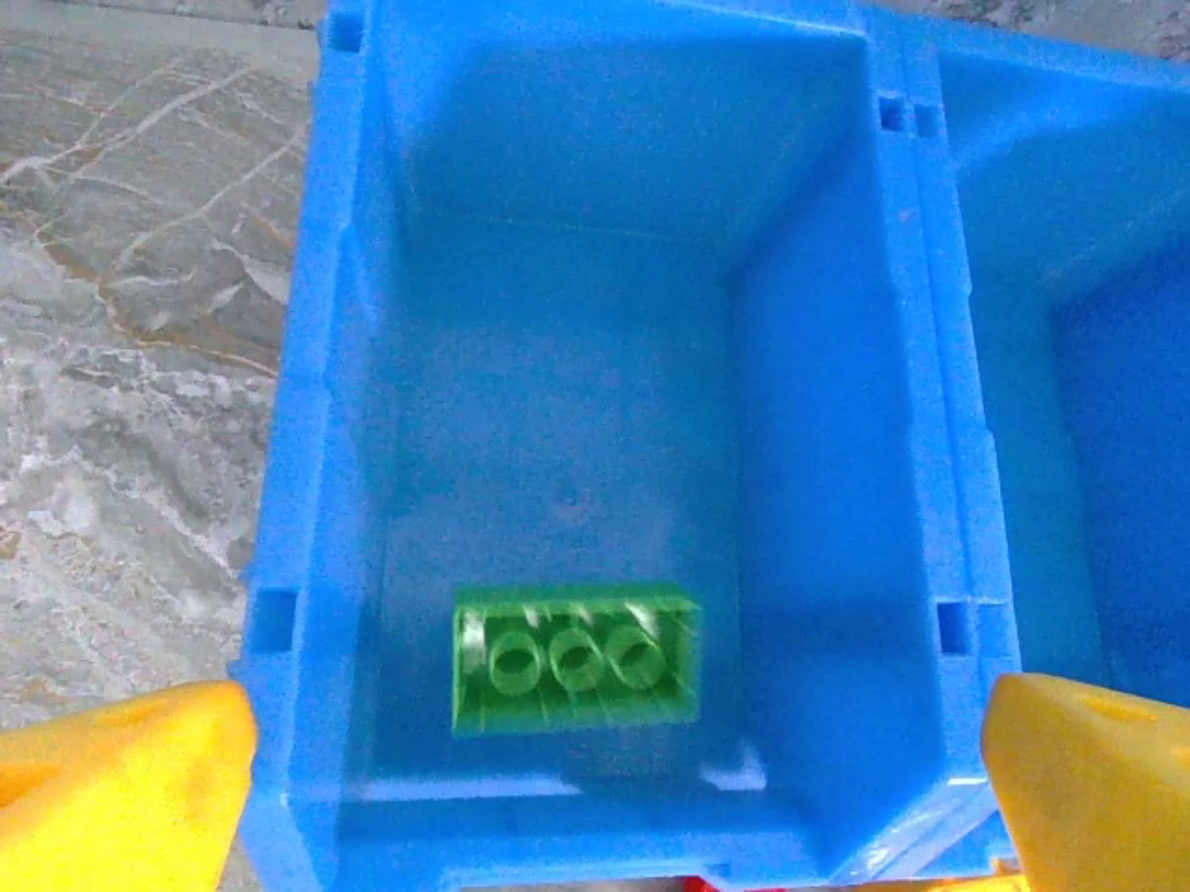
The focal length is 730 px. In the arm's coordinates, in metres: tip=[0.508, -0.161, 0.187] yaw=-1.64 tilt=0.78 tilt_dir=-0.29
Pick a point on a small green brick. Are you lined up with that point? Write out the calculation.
Small green brick: pixel (551, 658)
Spot straight below the gripper: (532, 701)
Error right in the picture ≈ 0.005 m
Error up in the picture ≈ 0.011 m
Picture right, in the arm's axes = (cos(yaw), sin(yaw)) = (cos(-1.64), sin(-1.64)) = (-0.069, -0.998)
Picture up, in the arm's axes = (-sin(yaw), cos(yaw)) = (0.998, -0.069)
Move = error right × picture right + error up × picture up = 0.005 × (-0.069, -0.998) + 0.011 × (0.998, -0.069) = (0.011, -0.006) m
Goal = tip + move = (0.508, -0.161) + (0.011, -0.006) = (0.519, -0.167) m
Length of the move = √(0.011² + (-0.006)²) = 0.013 m
Lined up (within 0.02 m)? 0.013 < 0.02, so yes
